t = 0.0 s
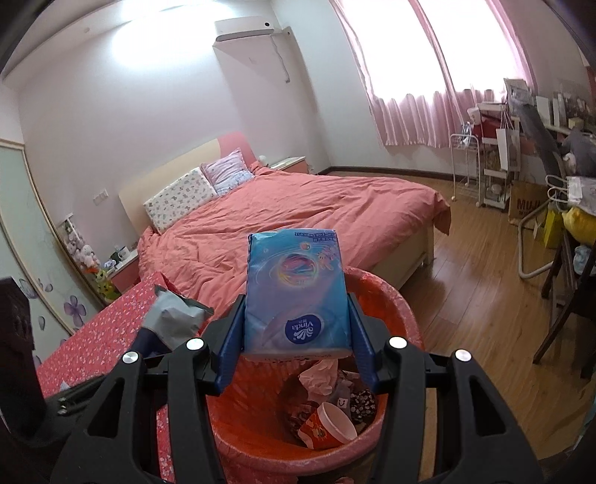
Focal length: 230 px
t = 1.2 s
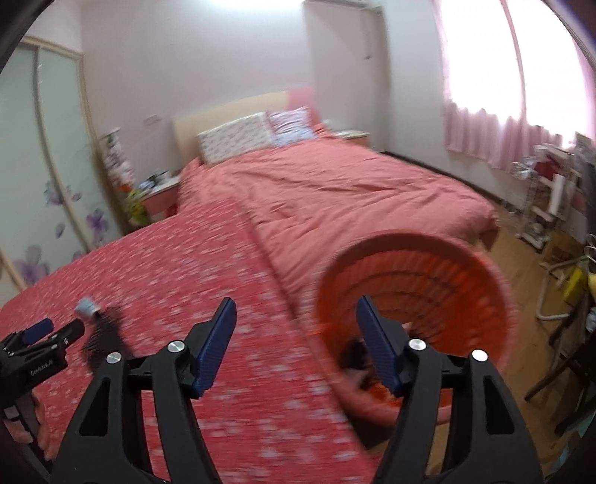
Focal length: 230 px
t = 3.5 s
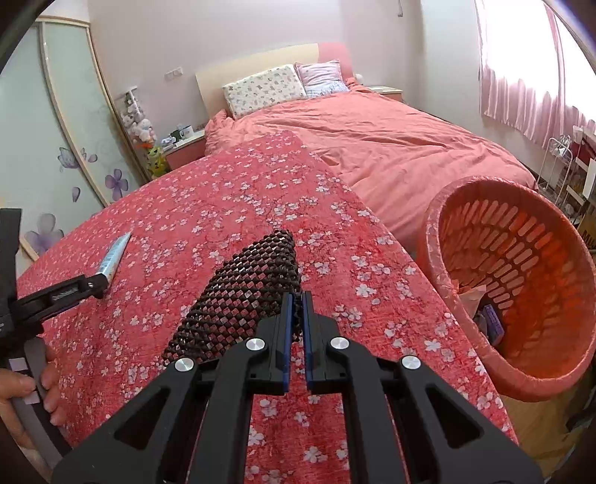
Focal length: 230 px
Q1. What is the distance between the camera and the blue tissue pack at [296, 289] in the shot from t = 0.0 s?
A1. From the lens, the blue tissue pack at [296, 289] in the shot from t = 0.0 s is about 11 centimeters away.

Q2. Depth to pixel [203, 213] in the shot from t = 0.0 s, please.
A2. Pixel [203, 213] in the shot from t = 0.0 s has a depth from the camera of 176 centimeters.

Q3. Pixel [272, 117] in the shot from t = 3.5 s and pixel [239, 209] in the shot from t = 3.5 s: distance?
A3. The estimated distance from pixel [239, 209] in the shot from t = 3.5 s to pixel [272, 117] in the shot from t = 3.5 s is 144 centimeters.

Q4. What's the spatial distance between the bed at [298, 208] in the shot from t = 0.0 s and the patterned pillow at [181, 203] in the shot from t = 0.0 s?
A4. The bed at [298, 208] in the shot from t = 0.0 s and the patterned pillow at [181, 203] in the shot from t = 0.0 s are 126 centimeters apart.

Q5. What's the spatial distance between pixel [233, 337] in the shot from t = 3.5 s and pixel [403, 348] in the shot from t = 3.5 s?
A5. The direct distance between pixel [233, 337] in the shot from t = 3.5 s and pixel [403, 348] in the shot from t = 3.5 s works out to 10 centimeters.

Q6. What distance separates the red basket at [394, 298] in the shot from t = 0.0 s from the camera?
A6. Along the camera's viewing axis, the red basket at [394, 298] in the shot from t = 0.0 s is 23 centimeters out.

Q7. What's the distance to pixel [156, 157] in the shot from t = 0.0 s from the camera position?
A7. Seen from the camera, pixel [156, 157] in the shot from t = 0.0 s lies at a depth of 184 centimeters.

